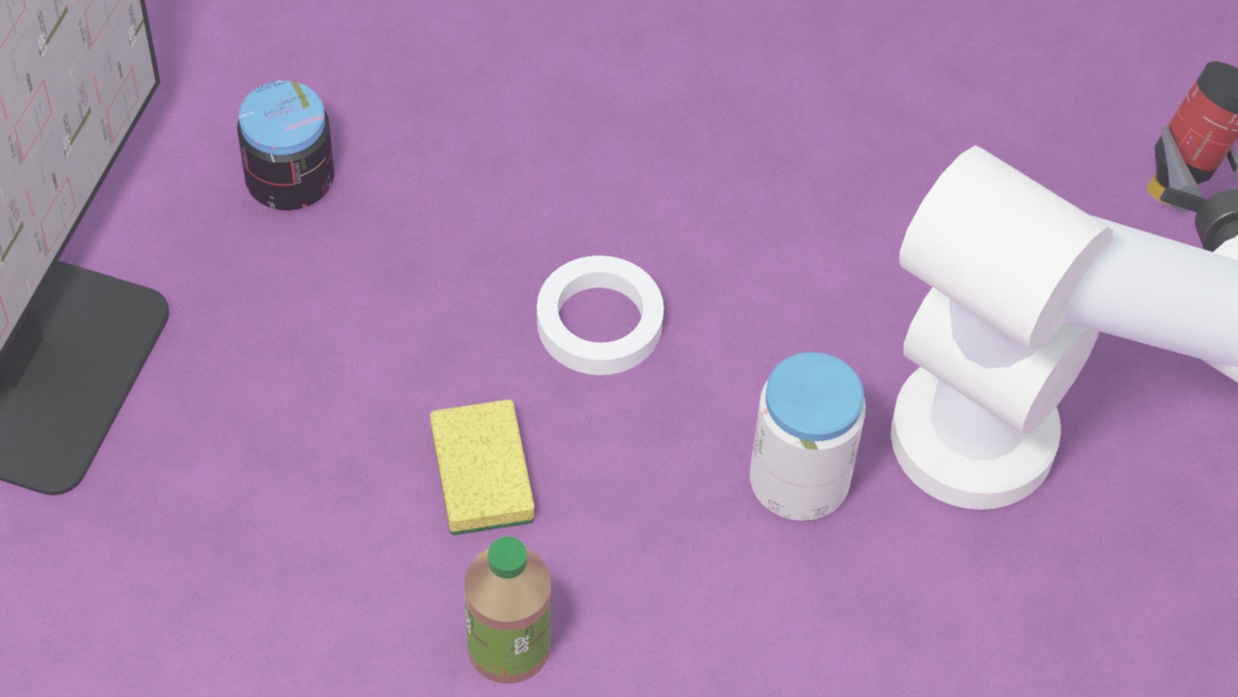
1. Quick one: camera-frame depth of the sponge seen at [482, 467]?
Roughly 209cm.
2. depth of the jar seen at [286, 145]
Roughly 218cm.
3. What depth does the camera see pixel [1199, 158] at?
Roughly 218cm.
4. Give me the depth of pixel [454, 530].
Roughly 207cm.
